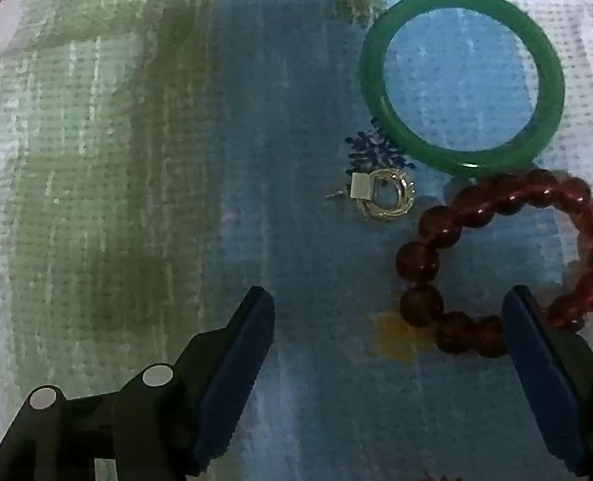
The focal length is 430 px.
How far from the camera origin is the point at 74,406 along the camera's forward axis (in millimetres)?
80

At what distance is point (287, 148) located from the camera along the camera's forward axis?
13.6 cm

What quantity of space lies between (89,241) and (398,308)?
0.106m

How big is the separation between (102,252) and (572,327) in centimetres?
15.7

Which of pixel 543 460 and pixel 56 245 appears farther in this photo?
pixel 56 245

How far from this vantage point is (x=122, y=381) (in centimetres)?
12.9

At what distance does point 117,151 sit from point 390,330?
110 mm

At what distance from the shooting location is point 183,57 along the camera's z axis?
0.143 meters

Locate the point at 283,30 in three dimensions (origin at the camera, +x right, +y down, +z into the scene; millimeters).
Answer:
(-7, -75, 141)

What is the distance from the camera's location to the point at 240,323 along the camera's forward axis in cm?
10.2

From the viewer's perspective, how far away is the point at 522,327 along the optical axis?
0.307ft

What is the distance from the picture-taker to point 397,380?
125mm

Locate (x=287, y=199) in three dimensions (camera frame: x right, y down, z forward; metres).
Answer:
(-0.003, -0.013, 0.134)

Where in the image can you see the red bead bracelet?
(509, 255)

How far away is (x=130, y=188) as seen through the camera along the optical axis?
0.453 ft

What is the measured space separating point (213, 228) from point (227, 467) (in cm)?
7.7
